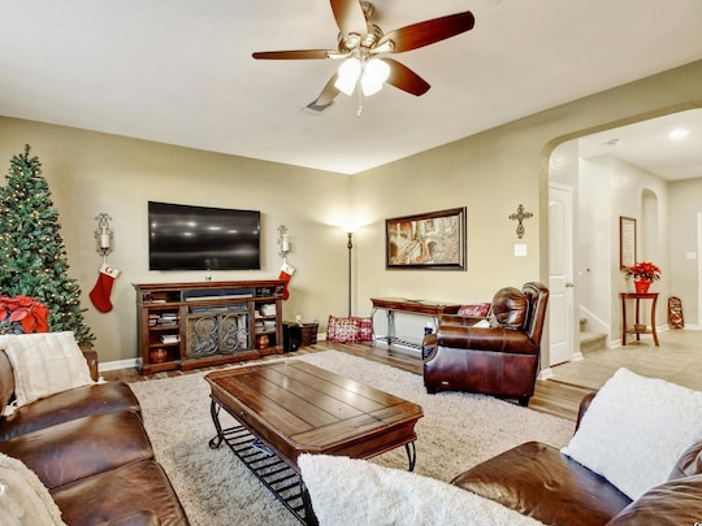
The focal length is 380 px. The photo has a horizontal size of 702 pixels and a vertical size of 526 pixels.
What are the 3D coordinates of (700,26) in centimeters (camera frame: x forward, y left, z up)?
(253, -222, 151)

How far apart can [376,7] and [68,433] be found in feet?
8.78

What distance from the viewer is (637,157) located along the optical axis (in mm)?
5847

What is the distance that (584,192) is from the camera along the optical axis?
6001mm

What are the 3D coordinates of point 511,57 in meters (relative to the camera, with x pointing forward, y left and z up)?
(2.82, -1.16, 1.50)

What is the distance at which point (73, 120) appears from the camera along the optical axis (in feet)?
12.4

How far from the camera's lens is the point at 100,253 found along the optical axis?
416cm

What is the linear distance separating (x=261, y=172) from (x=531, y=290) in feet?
12.5

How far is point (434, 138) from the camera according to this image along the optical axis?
15.2 ft

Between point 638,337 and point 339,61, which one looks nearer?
point 339,61

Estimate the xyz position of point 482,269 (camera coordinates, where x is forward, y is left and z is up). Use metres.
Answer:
(4.46, -1.51, -0.07)

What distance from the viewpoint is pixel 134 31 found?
237 cm

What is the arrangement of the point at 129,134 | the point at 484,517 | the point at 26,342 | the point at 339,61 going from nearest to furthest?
the point at 484,517, the point at 26,342, the point at 339,61, the point at 129,134

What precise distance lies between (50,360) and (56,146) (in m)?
2.94

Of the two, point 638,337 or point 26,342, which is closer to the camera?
point 26,342

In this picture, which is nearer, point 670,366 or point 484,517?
point 484,517

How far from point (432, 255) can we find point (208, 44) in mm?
3515

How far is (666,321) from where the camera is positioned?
23.9 feet

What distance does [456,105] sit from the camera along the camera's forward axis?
366 centimetres

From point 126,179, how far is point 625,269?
709 cm

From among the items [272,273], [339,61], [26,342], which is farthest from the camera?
[272,273]

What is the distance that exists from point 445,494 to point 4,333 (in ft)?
12.0

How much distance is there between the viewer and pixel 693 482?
25.7 inches
